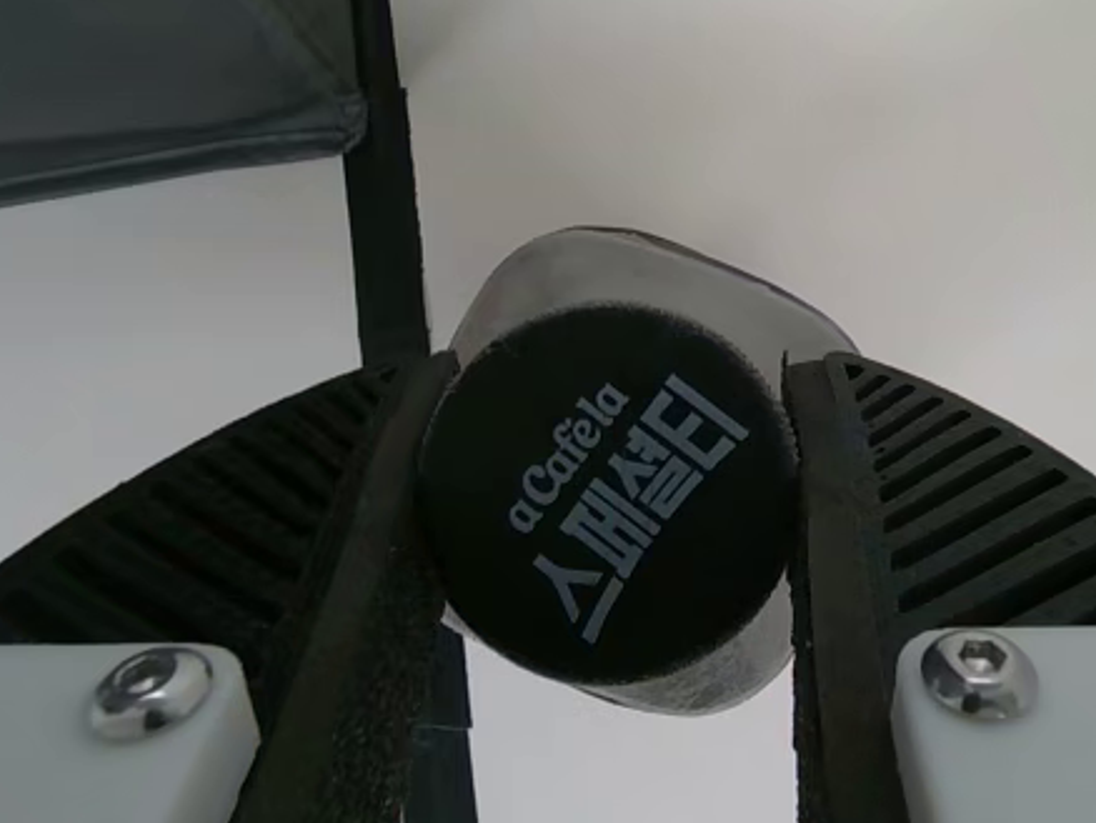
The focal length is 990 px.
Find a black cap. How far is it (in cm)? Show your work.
Position in the image: (606, 461)
Endpoints: (565, 311), (656, 673)
Span in the image = sqrt((656 - 565)^2 + (673 - 311)^2) = 373 px
Actual span ≈ 3.6 cm
Distance = focal length * actual span / span in the image = 990 * 3.6 / 373 = 9.6 cm
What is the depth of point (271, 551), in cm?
8.2
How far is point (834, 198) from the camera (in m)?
0.288
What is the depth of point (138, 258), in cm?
27.2
